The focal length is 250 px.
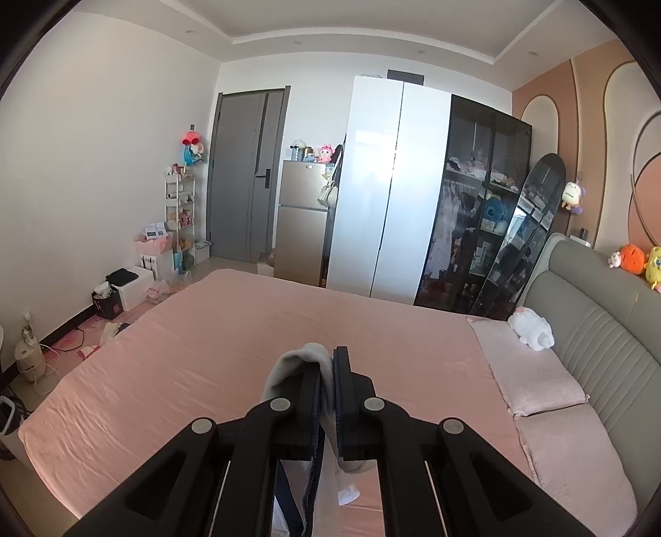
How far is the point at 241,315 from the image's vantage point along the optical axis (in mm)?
1047

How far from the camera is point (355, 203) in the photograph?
1.899 m

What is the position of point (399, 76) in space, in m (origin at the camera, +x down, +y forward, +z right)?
(-1.667, 1.437, 0.535)

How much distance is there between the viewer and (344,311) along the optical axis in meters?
1.212

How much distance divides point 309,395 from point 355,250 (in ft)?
6.612

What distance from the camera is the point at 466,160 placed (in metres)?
1.649

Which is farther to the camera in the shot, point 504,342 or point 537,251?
point 537,251

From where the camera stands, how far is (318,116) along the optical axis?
202.0 cm

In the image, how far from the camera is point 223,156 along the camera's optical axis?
94.68 inches

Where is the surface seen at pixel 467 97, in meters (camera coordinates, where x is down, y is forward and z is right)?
(-1.810, 1.649, 1.287)

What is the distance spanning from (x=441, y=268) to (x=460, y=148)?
3.361 ft

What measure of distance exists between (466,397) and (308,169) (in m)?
1.901

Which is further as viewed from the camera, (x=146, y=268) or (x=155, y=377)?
(x=146, y=268)

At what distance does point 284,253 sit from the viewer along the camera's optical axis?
2.263 meters

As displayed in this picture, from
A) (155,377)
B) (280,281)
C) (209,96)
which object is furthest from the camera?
(209,96)

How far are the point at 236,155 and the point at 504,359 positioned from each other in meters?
2.899

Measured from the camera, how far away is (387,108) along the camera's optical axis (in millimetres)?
1549

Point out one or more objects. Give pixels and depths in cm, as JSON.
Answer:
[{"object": "wardrobe", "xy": [384, 194], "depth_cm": 182.5}]
